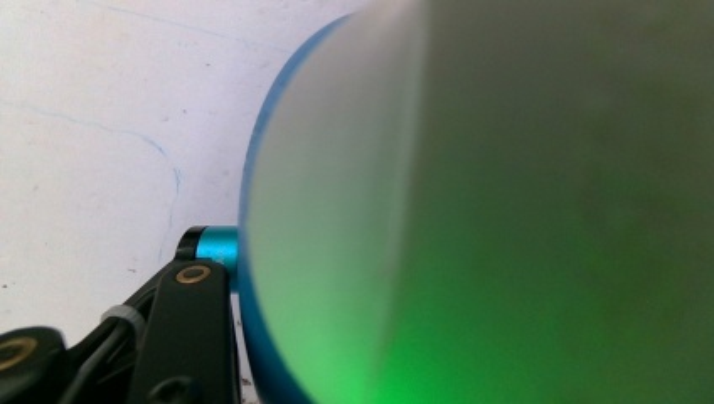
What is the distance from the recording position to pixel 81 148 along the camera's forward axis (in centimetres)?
21.4

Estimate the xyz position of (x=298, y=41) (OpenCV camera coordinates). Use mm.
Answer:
(-34, -98, 222)

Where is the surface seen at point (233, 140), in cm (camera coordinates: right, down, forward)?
(-7.2, -3.6, 21.5)

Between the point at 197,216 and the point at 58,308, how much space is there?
9.3 centimetres

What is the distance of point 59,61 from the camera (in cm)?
22.0

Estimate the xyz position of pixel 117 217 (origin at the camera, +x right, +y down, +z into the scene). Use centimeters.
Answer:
(-13.8, 1.0, 20.9)

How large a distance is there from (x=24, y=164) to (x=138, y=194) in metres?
0.071

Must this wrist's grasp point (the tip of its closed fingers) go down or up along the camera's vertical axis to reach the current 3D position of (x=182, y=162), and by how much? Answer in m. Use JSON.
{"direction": "up", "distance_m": 0.029}

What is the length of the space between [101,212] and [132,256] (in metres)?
0.032

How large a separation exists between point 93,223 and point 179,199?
0.168 feet

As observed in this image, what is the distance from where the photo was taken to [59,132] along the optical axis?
0.706 ft

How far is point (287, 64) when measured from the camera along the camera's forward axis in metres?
0.220

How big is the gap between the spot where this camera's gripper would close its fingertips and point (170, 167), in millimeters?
158

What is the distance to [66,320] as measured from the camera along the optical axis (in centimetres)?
20.3

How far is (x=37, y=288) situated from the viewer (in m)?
0.205

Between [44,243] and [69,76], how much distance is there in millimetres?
101

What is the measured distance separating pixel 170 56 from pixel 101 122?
5.7 cm

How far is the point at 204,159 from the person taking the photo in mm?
214

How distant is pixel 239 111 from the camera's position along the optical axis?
0.712 ft

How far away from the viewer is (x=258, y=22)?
0.733 ft

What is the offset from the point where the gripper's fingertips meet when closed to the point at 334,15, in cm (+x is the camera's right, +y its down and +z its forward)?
(-2.4, -12.1, 11.2)
